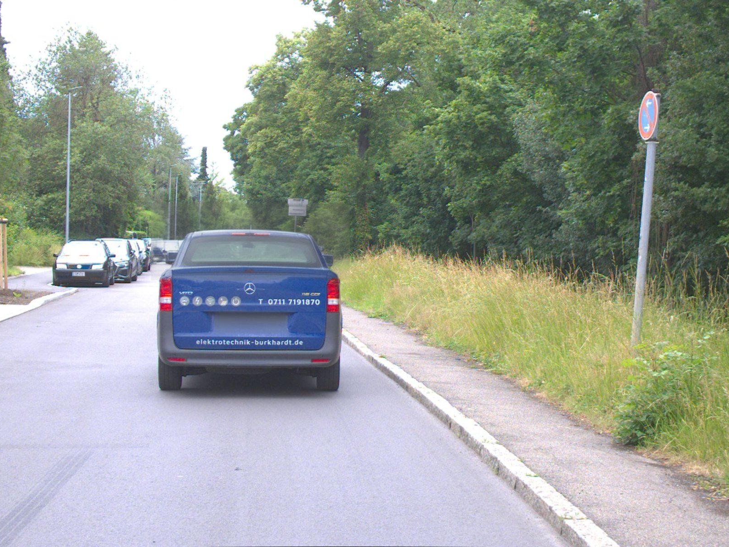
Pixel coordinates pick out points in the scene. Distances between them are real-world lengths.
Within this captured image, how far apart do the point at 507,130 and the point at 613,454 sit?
38.0 m

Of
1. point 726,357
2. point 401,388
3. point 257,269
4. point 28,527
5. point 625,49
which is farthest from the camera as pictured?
point 625,49

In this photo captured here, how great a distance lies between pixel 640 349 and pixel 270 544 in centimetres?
672

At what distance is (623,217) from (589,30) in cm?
571

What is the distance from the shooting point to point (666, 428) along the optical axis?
11543 millimetres

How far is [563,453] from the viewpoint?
12029mm

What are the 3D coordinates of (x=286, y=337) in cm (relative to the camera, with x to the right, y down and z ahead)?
(-74, 60, 1482)

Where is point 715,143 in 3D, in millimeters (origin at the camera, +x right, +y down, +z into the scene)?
(6240, -2287, 27883)

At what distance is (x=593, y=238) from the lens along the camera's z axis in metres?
43.9

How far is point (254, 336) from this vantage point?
48.9ft

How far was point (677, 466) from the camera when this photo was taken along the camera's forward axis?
11.3 meters

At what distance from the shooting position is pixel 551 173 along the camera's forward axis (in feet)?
145

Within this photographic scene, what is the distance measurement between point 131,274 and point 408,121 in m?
18.8

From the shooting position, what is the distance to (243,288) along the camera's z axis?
1474 centimetres

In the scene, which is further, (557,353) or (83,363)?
(83,363)

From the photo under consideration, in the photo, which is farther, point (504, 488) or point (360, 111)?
point (360, 111)

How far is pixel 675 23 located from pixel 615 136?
282cm

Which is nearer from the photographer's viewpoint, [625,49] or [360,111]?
[625,49]

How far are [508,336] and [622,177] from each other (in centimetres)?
1527

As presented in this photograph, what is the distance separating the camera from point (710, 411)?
11340 millimetres

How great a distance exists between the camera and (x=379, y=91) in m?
64.5

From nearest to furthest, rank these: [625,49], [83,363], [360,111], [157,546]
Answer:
1. [157,546]
2. [83,363]
3. [625,49]
4. [360,111]

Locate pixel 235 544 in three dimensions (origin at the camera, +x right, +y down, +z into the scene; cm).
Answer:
(-72, 150, 867)
